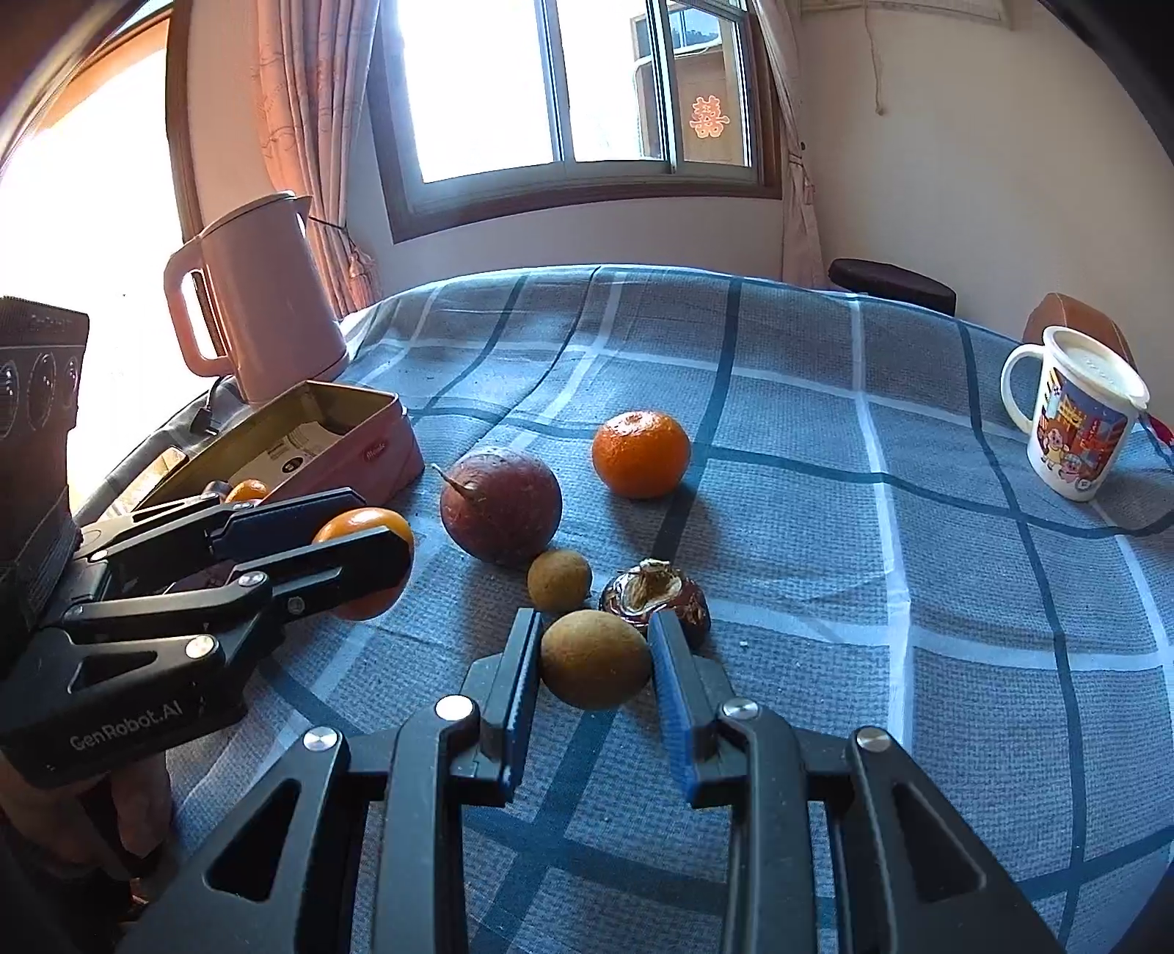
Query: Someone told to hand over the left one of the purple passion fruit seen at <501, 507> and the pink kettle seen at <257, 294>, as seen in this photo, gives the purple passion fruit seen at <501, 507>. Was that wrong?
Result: yes
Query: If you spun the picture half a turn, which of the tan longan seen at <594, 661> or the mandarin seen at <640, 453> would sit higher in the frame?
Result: the tan longan
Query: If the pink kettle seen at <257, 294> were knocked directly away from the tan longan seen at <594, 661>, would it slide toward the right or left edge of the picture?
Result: left
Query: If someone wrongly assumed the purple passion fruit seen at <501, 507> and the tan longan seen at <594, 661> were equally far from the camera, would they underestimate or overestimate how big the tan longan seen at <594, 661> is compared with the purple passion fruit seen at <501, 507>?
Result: overestimate
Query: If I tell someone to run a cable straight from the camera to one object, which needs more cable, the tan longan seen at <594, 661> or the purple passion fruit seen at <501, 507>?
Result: the purple passion fruit
